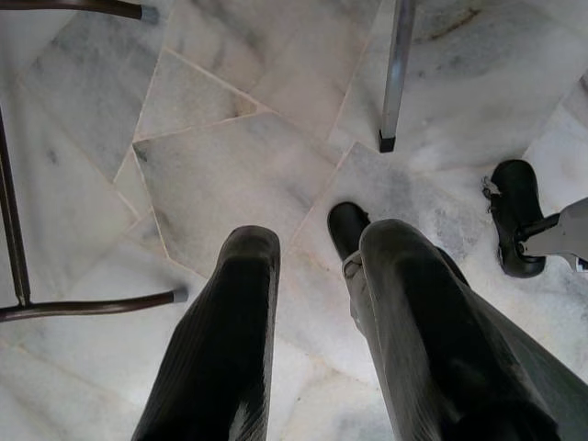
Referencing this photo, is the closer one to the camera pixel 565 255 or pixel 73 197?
pixel 565 255

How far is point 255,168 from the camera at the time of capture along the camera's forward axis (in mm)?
626

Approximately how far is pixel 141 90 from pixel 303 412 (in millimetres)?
632

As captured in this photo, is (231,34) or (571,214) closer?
(571,214)

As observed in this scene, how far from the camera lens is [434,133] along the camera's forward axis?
0.605 m

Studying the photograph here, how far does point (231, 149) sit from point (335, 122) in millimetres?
178

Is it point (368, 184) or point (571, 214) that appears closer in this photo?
point (571, 214)

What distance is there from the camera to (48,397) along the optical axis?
703 mm

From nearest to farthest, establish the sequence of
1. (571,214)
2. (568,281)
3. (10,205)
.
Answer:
(571,214) → (10,205) → (568,281)

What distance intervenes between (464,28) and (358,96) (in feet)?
0.635

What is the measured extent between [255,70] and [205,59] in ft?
0.283

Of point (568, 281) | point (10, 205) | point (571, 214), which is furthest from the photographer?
point (568, 281)

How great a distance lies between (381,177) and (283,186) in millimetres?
164

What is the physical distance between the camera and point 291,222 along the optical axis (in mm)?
634

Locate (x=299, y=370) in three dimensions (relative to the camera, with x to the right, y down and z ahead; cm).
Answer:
(-0.2, 26.9, 66.4)

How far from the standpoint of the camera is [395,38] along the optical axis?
421mm

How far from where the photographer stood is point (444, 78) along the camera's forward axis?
594 mm

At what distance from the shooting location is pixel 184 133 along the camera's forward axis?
62.7cm

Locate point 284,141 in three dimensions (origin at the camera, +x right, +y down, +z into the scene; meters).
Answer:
(-0.026, -0.132, 0.618)

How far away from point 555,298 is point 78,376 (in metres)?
0.862

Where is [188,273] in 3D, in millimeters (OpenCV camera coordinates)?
(-196, 94, 655)

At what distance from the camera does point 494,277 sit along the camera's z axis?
2.056 ft

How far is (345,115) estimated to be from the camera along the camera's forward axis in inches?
23.91
